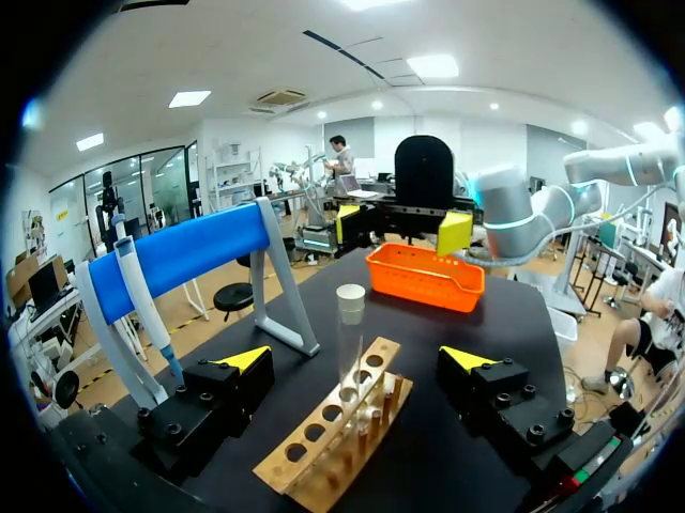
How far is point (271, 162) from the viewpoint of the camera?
4.78m

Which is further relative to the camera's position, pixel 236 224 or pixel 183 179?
pixel 183 179

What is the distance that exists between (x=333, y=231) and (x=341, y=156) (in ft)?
3.96

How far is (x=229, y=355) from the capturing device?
369 mm

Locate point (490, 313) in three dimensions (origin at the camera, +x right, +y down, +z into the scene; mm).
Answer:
(332, 113, 470)

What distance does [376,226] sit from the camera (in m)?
0.26

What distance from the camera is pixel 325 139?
5677 millimetres

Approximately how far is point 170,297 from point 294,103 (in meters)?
4.03

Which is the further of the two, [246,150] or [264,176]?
[264,176]

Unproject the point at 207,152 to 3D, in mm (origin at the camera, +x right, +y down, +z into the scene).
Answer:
(-2943, -2322, 3447)

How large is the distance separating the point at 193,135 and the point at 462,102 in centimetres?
564.0

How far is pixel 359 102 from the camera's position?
3.68 meters

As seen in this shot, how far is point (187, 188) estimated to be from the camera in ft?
13.90

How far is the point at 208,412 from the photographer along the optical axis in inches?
1.84

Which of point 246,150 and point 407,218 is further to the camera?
point 246,150

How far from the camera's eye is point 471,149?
4.03 meters

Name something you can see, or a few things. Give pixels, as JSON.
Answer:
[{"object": "pale stopper", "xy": [350, 298]}]

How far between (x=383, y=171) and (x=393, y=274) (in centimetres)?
535.9
